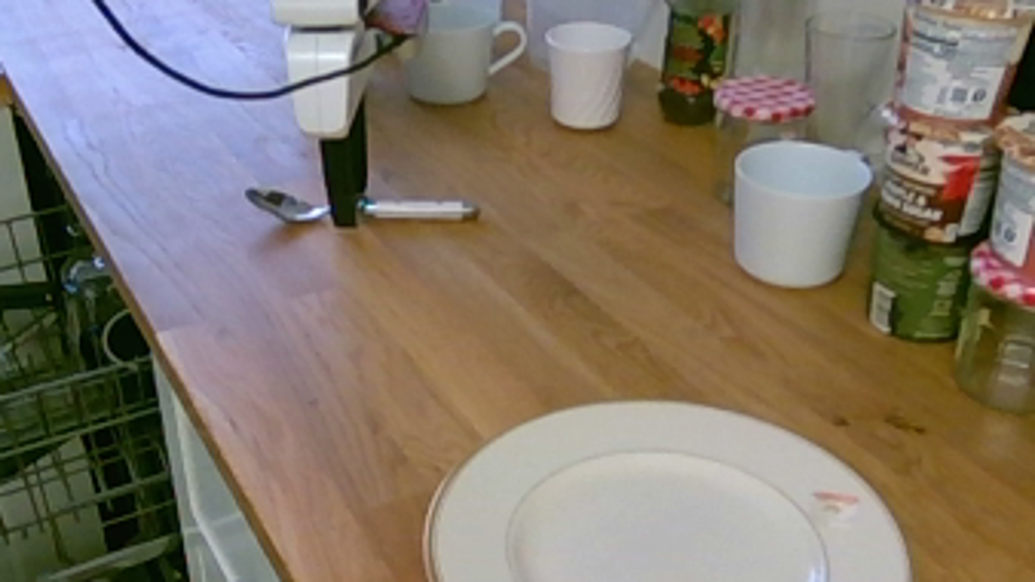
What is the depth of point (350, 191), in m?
0.938
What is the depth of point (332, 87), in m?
0.847
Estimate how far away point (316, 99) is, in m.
0.851
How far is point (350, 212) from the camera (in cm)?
95.2
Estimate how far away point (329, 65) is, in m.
0.842
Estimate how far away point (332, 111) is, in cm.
85.4
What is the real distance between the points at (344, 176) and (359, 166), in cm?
9.8
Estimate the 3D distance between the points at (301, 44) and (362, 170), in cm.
19.6
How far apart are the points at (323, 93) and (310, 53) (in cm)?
2.9
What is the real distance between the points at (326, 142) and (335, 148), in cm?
0.9
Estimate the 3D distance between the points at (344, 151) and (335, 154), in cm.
0.8
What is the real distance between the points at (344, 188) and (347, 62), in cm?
12.3
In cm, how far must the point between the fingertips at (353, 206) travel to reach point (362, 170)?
4.3
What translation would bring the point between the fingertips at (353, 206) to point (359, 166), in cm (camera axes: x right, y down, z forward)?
0.3, -3.7, 2.3
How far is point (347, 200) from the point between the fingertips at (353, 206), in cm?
5.7
